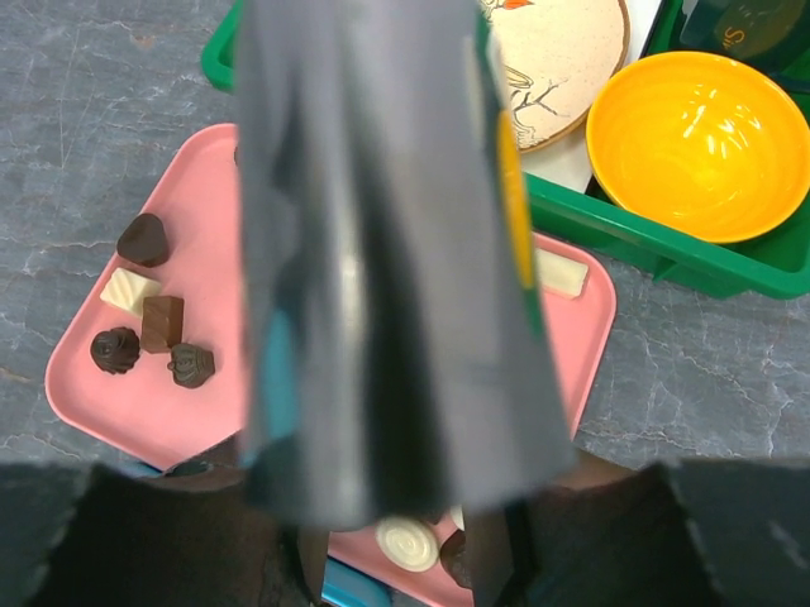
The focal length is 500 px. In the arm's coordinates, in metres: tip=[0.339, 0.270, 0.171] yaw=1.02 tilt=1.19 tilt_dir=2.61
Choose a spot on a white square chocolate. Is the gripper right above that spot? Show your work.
White square chocolate: pixel (124, 291)
Spot straight below the gripper: (410, 422)
Gap right in the image ≈ -0.177 m
Gap up in the image ≈ 0.080 m
Image right, in the arm's axes = (cos(yaw), sin(yaw)) = (cos(1.02), sin(1.02)) = (0.523, 0.852)
Image up, in the arm's axes = (-sin(yaw), cos(yaw)) = (-0.852, 0.523)
Move = gap right × image right + gap up × image up = -0.177 × (0.523, 0.852) + 0.080 × (-0.852, 0.523) = (-0.161, -0.109) m
Target = tip + move = (0.339, 0.270) + (-0.161, -0.109) = (0.178, 0.161) m
Length of the move = √((-0.161)² + (-0.109)²) = 0.194 m
Lined up (within 0.02 m)? 0.194 ≥ 0.02, so no
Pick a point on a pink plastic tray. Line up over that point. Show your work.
Pink plastic tray: pixel (580, 321)
Spot straight below the gripper: (410, 422)
Gap right in the image ≈ 0.106 m
Gap up in the image ≈ 0.059 m
Image right, in the arm's axes = (cos(yaw), sin(yaw)) = (cos(1.02), sin(1.02)) = (0.523, 0.852)
Image up, in the arm's axes = (-sin(yaw), cos(yaw)) = (-0.852, 0.523)
Move = gap right × image right + gap up × image up = 0.106 × (0.523, 0.852) + 0.059 × (-0.852, 0.523) = (0.005, 0.121) m
Target = tip + move = (0.339, 0.270) + (0.005, 0.121) = (0.344, 0.391) m
Length of the move = √(0.005² + 0.121²) = 0.121 m
Lined up before the move (within 0.02 m)? 0.121 ≥ 0.02, so no
